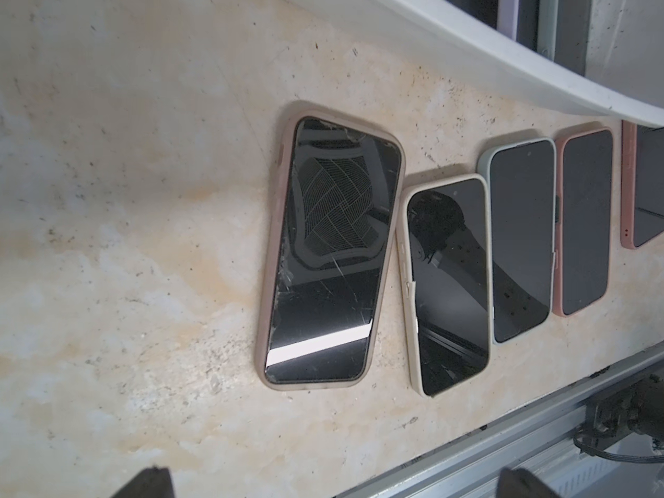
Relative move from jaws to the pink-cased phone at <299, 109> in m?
left: 0.012 meters / up: 0.078 meters / forward: 0.151 meters
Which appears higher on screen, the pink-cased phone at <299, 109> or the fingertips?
the pink-cased phone at <299, 109>
